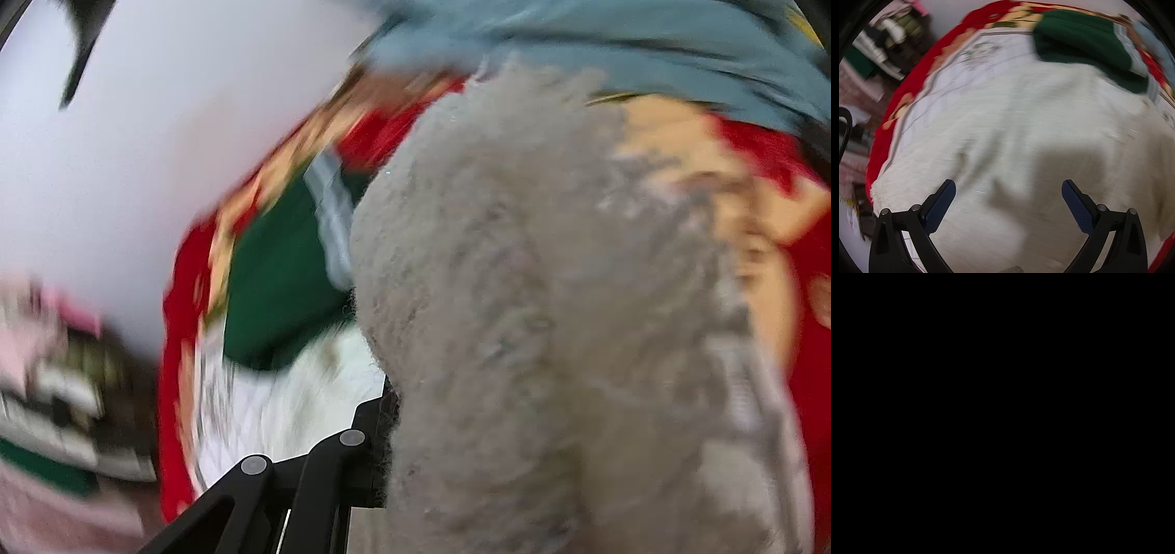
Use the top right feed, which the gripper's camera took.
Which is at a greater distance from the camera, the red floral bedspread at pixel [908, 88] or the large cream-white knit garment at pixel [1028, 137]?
the red floral bedspread

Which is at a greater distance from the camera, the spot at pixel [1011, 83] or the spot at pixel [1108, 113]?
the spot at pixel [1011, 83]

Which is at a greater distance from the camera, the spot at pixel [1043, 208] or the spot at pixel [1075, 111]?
the spot at pixel [1075, 111]

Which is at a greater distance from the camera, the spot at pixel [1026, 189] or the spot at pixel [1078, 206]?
the spot at pixel [1026, 189]

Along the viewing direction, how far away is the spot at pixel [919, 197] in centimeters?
about 19.9 cm

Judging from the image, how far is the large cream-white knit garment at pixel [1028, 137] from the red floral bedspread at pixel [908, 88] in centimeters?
about 45.8 cm

